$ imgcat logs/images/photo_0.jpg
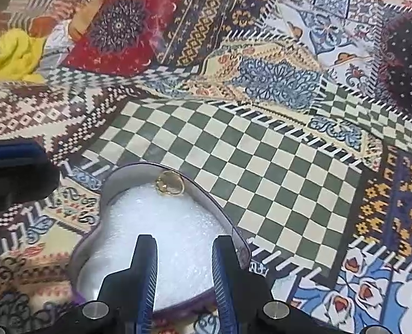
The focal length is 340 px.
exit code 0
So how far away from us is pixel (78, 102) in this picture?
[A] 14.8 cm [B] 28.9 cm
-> B
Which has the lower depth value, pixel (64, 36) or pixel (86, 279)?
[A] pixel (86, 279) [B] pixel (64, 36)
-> A
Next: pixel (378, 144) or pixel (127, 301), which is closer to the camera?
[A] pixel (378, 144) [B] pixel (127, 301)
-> B
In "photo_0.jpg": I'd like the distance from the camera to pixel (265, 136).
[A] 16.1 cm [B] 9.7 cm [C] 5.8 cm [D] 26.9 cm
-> D
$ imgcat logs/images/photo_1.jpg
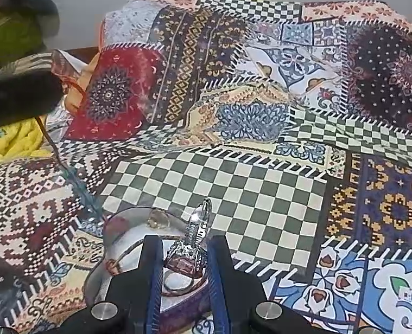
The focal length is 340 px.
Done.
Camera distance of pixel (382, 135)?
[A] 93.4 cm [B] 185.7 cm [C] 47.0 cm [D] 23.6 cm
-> C
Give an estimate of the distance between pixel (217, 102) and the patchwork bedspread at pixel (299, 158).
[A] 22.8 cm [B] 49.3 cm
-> A
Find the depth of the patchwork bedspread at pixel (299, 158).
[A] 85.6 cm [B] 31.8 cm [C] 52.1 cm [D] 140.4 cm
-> B
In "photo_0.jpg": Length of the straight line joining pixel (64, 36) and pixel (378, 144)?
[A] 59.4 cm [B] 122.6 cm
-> A
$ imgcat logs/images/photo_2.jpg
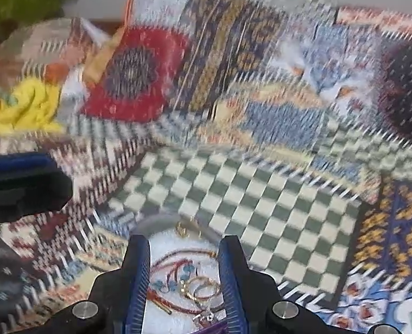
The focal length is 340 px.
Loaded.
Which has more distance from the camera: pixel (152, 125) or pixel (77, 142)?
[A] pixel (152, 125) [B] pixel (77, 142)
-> A
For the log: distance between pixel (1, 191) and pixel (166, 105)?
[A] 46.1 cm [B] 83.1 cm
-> A
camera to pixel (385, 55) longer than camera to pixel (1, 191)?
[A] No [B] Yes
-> B
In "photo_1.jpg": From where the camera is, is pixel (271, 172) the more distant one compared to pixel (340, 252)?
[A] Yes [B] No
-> A
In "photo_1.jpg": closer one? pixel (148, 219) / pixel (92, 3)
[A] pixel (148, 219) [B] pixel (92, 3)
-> A
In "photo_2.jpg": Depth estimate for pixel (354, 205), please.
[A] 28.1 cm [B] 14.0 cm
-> A
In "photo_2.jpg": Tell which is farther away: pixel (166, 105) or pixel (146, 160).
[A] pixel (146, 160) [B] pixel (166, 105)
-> B
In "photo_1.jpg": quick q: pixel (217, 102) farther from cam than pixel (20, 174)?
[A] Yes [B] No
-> A
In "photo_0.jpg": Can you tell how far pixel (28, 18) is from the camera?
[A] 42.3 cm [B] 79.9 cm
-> B
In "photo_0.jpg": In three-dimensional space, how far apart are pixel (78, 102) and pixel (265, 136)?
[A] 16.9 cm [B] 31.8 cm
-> A
